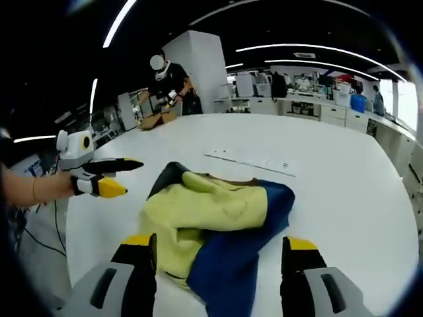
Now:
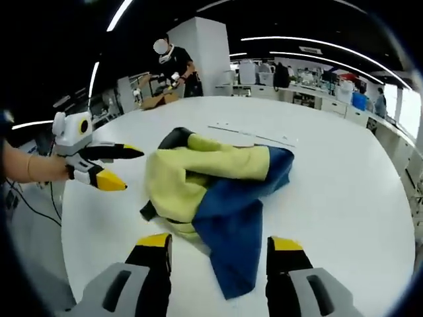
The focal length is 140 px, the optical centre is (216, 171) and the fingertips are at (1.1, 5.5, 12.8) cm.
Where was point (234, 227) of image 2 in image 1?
[228, 284]
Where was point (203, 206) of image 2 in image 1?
[197, 265]
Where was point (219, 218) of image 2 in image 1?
[213, 276]
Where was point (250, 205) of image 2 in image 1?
[246, 260]
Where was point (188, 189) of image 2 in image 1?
[183, 248]
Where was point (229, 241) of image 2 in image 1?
[222, 295]
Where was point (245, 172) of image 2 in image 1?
[241, 222]
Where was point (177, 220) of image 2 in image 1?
[172, 274]
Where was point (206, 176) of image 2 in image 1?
[200, 229]
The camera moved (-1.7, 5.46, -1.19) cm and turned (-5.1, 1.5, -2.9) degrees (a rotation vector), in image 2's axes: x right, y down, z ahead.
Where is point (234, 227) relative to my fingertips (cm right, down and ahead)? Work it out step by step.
Same point in image 1: (228, 284)
Lens distortion: too large to triangulate
Depth by eye ≈ 14.4 cm
Right of the camera ≈ 1.9 cm
Down from the camera ≈ 6.2 cm
Offset = (right, down, depth) - fingertips = (1.9, 6.2, 14.4) - (1.1, 5.5, 12.8) = (0.8, 0.7, 1.6) cm
Between the fingers? no
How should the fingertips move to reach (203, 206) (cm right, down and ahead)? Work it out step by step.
Same point in image 1: (197, 265)
Lens distortion: too large to triangulate
Depth by eye ≈ 15.8 cm
Right of the camera ≈ -1.6 cm
Down from the camera ≈ 4.1 cm
Offset = (right, down, depth) - fingertips = (-1.6, 4.1, 15.8) - (1.1, 5.5, 12.8) = (-2.7, -1.4, 3.0) cm
Between the fingers? no
